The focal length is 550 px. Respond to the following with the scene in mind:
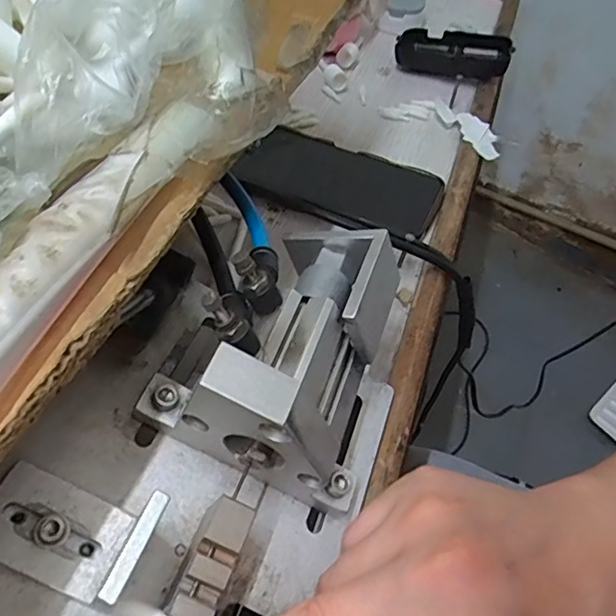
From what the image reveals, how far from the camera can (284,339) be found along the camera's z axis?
9.26 inches

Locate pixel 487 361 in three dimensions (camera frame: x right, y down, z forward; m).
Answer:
(0.421, 0.126, 1.281)

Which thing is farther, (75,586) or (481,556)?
(75,586)

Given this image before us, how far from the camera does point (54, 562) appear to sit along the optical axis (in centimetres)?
21.1

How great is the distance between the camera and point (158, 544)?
9.18 inches

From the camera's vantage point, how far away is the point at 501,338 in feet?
4.246

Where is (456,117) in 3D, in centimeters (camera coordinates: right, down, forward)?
(13.9, -17.8, 51.1)

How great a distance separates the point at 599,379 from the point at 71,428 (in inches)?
50.90

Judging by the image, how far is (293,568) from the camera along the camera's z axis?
0.248m

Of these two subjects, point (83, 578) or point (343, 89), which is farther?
point (343, 89)

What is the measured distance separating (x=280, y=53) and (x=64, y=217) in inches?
6.19

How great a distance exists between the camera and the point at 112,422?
0.250 m

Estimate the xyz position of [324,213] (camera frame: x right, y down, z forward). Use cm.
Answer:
(1.1, -6.5, 37.3)

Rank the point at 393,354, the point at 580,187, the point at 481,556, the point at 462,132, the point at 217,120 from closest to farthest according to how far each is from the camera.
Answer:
the point at 481,556, the point at 217,120, the point at 393,354, the point at 462,132, the point at 580,187

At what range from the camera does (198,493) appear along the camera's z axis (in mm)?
248

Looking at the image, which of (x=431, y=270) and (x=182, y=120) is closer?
(x=182, y=120)

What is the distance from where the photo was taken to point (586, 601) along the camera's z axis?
0.172 m

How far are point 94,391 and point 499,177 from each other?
4.767 ft

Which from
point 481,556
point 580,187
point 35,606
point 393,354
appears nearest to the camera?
point 481,556

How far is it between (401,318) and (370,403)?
81 millimetres

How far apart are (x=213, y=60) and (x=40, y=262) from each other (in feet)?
0.453

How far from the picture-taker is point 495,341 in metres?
1.292

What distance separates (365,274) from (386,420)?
3.72 inches
